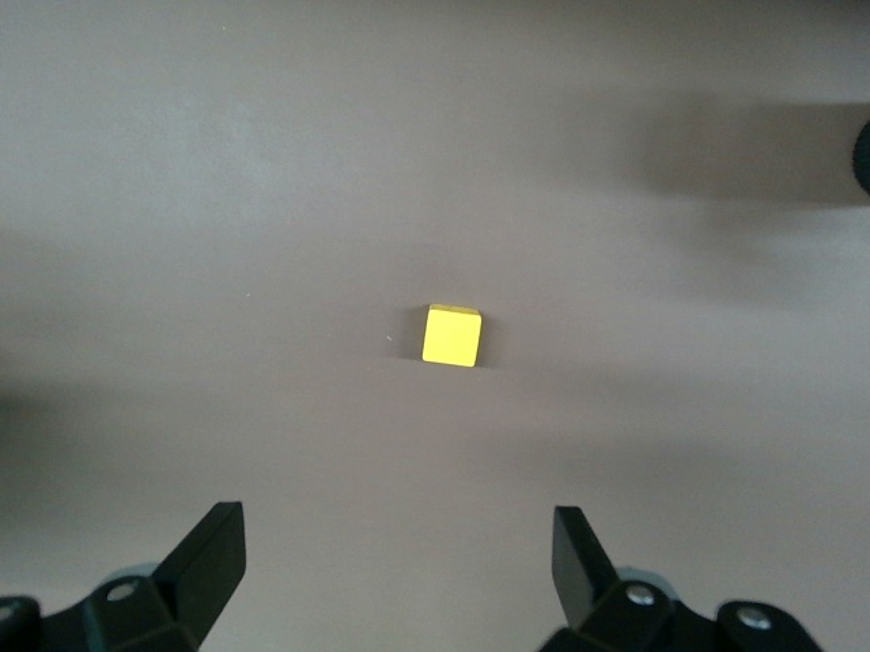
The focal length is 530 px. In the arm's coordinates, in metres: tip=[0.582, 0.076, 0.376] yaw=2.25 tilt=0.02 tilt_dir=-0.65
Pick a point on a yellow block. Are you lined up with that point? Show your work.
Yellow block: at (451, 340)
Going straight down, the gripper lands at: (432, 347)
Offset right in the image ≈ 0.019 m
Offset up in the image ≈ 0.008 m
Image right, in the arm's axes = (cos(yaw), sin(yaw)) = (cos(2.25), sin(2.25)) = (-0.628, 0.778)
Image up, in the arm's axes = (-sin(yaw), cos(yaw)) = (-0.778, -0.628)
Move = offset right × image right + offset up × image up = 0.019 × (-0.628, 0.778) + 0.008 × (-0.778, -0.628) = (-0.018, 0.010) m
New position = tip + move = (0.582, 0.076) + (-0.018, 0.010) = (0.564, 0.086) m
Length of the move = √((-0.018)² + 0.010²) = 0.021 m
Lined up (within 0.02 m)? 0.021 ≥ 0.02, so no
